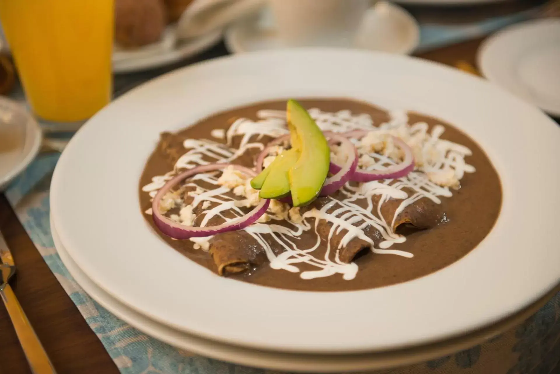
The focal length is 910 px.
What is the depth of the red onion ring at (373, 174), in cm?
53.7
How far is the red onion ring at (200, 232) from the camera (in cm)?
50.2
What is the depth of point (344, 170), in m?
0.53
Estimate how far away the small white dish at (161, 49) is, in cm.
69.7
